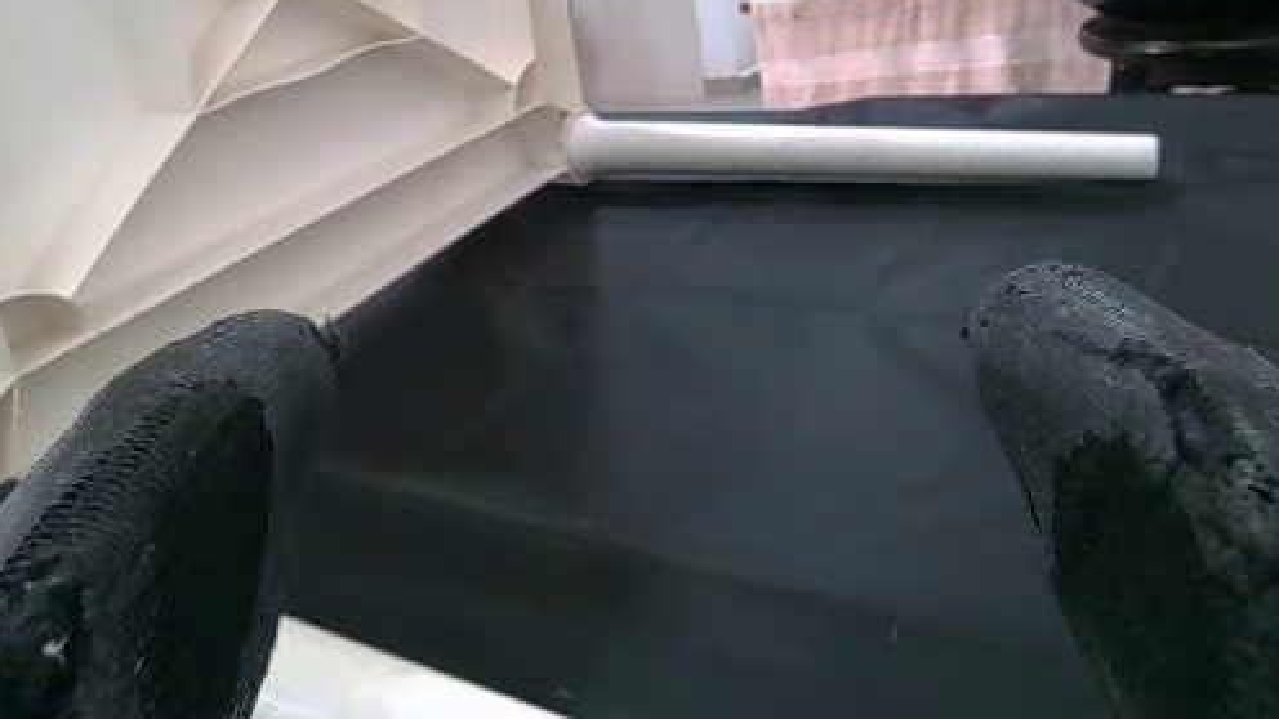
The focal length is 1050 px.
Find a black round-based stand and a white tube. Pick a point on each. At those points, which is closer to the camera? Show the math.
Black round-based stand: at (1251, 55), depth ≈ 97.5 cm
White tube: at (604, 148), depth ≈ 69.1 cm
Comparison: 69.1 < 97.5
Closer: white tube
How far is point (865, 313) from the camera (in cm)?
48.1
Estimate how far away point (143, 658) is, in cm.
6.4
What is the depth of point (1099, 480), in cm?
7.7
